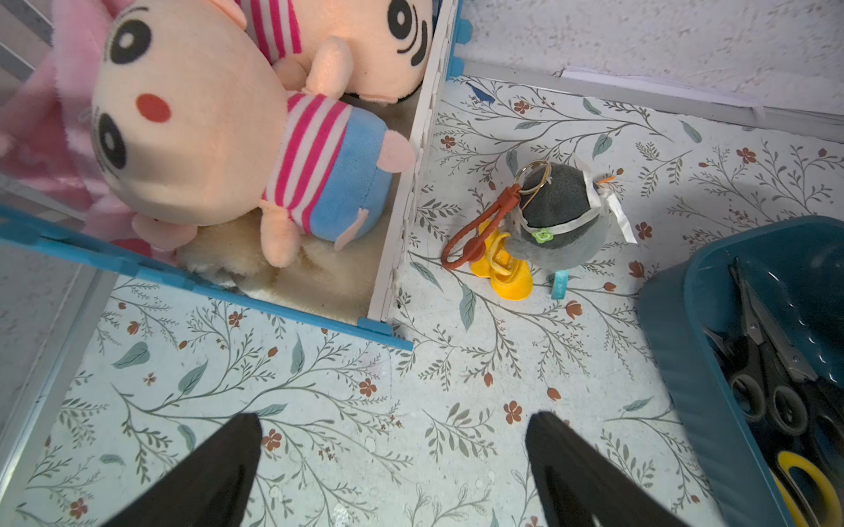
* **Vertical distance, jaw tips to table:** 16.8 cm.
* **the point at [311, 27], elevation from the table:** 12.1 cm.
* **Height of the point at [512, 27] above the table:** 2.0 cm.
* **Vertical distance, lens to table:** 27.3 cm.
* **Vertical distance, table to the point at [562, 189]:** 7.7 cm.
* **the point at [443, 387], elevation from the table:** 0.0 cm.
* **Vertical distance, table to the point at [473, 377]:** 0.0 cm.
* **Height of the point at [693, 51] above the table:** 2.1 cm.
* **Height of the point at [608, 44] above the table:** 1.7 cm.
